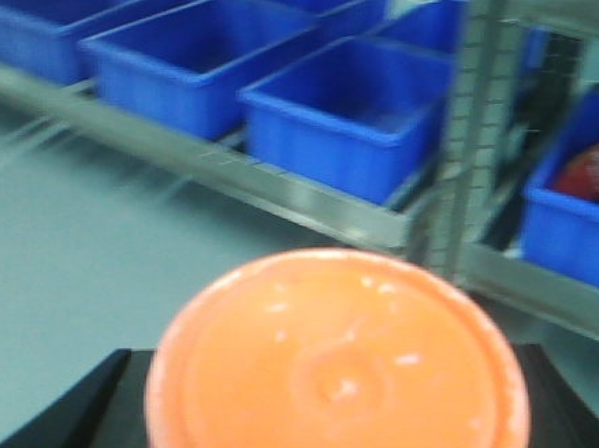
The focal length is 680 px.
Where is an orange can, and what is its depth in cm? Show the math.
Location: (335, 394)
Opposite edges: (145, 402), (528, 402)
Size in pixels = 528 − 145 = 383 px
Real size ≈ 5.0 cm
Depth = focal length × real size ÷ size in pixels = 680 × 5.0 ÷ 383 = 8.9 cm
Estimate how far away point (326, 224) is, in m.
1.327
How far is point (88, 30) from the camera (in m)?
1.582
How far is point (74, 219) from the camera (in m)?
1.904
